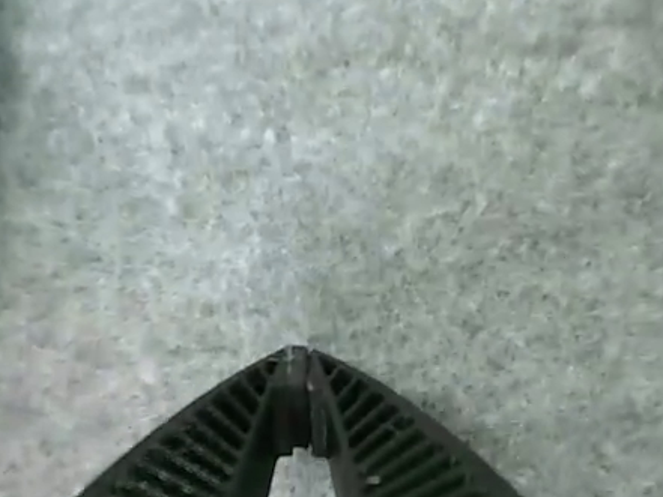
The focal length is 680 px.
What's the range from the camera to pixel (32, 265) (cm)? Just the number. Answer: 12.9
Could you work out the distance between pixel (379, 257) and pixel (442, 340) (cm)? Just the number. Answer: 1.9
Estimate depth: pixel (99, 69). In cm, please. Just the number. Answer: 12.8
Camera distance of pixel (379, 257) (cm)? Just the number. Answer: 12.6
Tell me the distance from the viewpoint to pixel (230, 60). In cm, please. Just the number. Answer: 12.6
